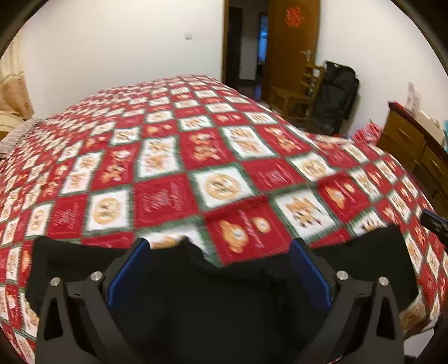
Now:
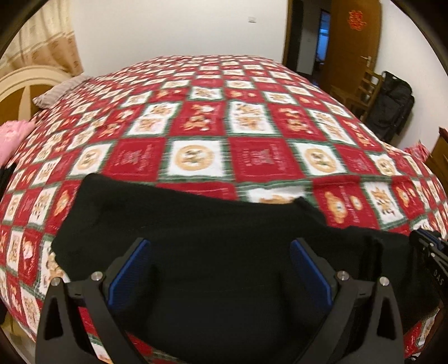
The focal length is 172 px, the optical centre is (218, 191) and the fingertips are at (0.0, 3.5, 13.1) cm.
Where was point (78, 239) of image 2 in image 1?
[40, 289]
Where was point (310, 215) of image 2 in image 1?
[190, 255]
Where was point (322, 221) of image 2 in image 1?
[201, 260]
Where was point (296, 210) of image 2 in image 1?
[177, 252]
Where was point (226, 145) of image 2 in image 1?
[132, 193]
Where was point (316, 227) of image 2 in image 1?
[192, 267]
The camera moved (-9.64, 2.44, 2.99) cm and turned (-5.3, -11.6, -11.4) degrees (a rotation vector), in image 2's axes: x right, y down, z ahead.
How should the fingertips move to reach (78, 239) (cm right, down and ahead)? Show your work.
Same point in image 1: (40, 289)
Lens distortion: too large to triangulate
Depth by eye: about 13.1 cm
Right of the camera: about -14.9 cm
Down from the camera: about 5.1 cm
From the fingertips = (right, down, depth) - fingertips = (-14.9, 5.1, 13.1) - (0.0, 3.5, 13.1) = (-14.9, 1.6, 0.0) cm
Between the fingers? no
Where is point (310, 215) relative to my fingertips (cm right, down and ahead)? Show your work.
Same point in image 1: (190, 255)
Lens distortion: too large to triangulate
Depth by eye: about 14.8 cm
Right of the camera: about 8.9 cm
Down from the camera: about 2.4 cm
From the fingertips = (right, down, depth) - fingertips = (8.9, 2.4, 14.8) - (0.0, 3.5, 13.1) = (8.9, -1.1, 1.7) cm
Between the fingers? no
